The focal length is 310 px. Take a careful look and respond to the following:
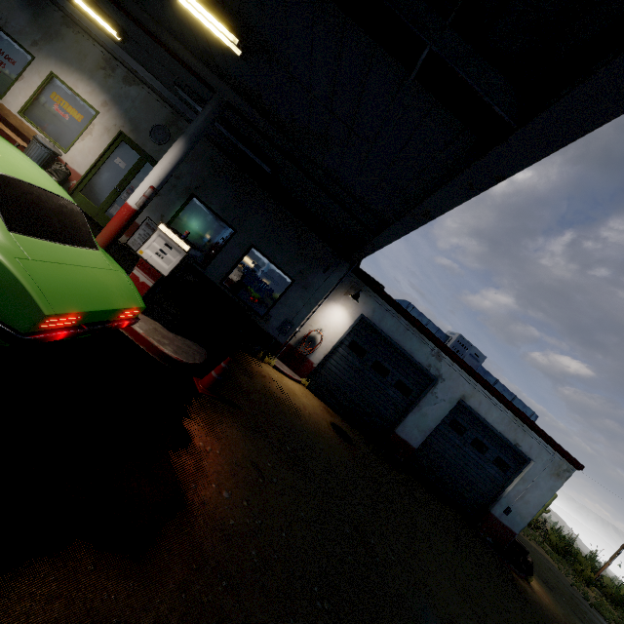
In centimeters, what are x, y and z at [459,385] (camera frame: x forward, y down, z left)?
(1089, 257, -516)

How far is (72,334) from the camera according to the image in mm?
3062

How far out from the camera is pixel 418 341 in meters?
10.8

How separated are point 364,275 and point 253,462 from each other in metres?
7.25

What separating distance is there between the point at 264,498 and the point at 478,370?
35.2 ft

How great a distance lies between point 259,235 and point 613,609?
4055cm

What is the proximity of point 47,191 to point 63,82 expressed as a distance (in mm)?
8839

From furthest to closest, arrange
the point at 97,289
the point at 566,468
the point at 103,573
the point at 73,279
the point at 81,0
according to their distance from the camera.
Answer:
the point at 566,468
the point at 81,0
the point at 97,289
the point at 73,279
the point at 103,573

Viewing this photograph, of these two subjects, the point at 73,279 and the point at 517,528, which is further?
the point at 517,528

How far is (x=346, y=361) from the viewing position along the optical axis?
10.9 metres

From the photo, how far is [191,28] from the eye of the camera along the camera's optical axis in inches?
183

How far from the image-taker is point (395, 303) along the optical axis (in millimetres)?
10562

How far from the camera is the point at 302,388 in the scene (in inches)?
407

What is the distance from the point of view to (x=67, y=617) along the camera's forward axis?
188 centimetres

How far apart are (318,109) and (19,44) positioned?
36.1 ft

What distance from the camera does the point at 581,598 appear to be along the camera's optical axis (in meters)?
19.3

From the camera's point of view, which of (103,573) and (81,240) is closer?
(103,573)

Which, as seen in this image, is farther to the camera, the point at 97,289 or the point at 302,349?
the point at 302,349

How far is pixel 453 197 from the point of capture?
295 centimetres

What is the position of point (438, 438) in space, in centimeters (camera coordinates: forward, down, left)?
(1116, 451, -451)

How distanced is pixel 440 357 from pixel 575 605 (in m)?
15.5

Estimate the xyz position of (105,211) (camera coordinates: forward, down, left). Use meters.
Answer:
(9.37, -3.03, 6.19)

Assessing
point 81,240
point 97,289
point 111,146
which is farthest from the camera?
point 111,146
